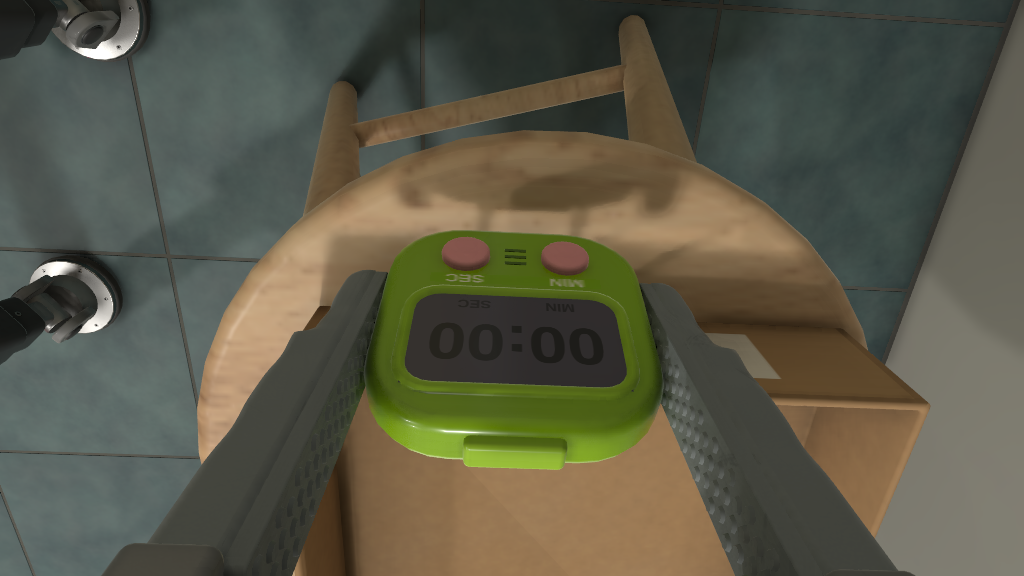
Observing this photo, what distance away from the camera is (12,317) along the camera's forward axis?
56.9cm

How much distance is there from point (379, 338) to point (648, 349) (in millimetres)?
64

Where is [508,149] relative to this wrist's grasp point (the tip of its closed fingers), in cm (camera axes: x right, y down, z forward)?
(-0.1, -5.1, 2.4)

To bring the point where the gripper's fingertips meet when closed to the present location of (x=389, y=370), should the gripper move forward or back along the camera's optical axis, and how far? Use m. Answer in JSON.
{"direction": "back", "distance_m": 0.040}

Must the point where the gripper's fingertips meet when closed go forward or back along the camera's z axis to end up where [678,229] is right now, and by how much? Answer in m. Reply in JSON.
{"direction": "forward", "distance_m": 0.035}

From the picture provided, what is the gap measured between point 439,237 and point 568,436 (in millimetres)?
74

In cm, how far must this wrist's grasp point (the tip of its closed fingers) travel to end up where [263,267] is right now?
9.9

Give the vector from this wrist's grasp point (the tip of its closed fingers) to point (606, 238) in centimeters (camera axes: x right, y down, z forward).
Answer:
(3.3, -2.2, 3.6)

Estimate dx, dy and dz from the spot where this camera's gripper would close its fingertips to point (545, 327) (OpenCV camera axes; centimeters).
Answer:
(0.8, 0.5, -2.7)

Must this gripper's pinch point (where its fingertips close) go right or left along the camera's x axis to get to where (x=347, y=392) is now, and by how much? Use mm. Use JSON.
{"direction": "left", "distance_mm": 35}

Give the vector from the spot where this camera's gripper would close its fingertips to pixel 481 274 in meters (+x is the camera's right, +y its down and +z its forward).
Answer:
(-0.009, -0.008, -0.012)

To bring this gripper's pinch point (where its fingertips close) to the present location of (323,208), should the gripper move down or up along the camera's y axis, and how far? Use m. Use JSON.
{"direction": "up", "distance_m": 0.032}

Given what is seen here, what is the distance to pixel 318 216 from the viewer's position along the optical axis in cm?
20.1

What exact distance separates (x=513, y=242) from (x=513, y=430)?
2.56 inches

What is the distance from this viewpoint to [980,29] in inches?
23.30

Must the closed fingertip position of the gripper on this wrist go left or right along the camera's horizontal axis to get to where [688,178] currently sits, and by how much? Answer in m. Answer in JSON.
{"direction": "right", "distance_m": 0.060}

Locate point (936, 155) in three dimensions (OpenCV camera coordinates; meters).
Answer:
(0.477, -0.149, 0.644)

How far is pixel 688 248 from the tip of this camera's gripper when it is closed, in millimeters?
76

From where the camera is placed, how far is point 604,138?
7.97 inches

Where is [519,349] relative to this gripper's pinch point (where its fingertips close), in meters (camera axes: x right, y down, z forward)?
(0.002, 0.010, -0.033)
